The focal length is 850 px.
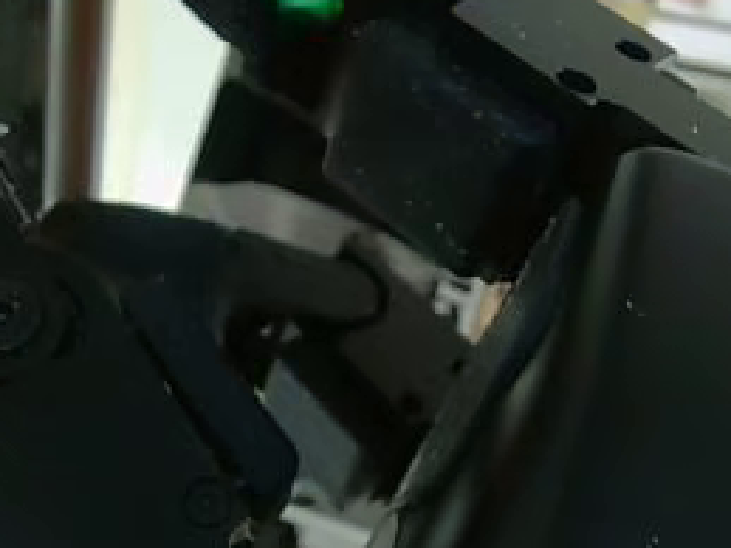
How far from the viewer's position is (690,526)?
0.185 feet

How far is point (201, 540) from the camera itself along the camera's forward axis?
69 millimetres

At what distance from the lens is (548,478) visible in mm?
59

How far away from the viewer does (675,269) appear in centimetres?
6.9

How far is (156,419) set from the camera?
73mm

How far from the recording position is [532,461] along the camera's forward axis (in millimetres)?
60

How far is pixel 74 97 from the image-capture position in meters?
0.18

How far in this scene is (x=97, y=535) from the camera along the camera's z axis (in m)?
0.07

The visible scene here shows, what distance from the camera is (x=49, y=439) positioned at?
7.2 cm
